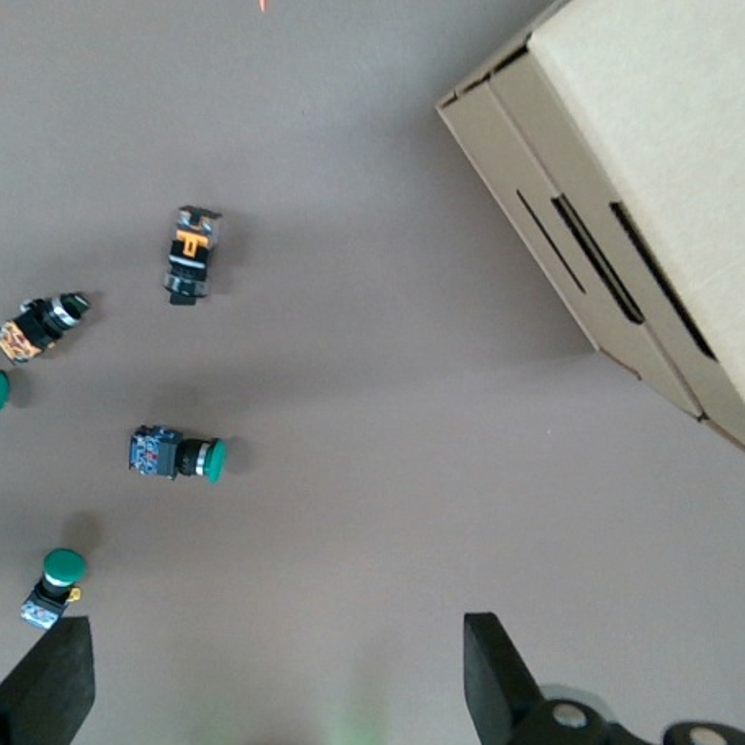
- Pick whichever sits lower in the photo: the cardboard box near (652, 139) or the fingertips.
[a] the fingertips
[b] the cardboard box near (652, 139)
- a
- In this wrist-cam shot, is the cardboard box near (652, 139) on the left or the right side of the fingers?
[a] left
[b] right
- b
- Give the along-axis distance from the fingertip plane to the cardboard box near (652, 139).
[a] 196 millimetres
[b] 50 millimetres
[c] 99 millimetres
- c
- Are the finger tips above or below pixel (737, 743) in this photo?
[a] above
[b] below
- a
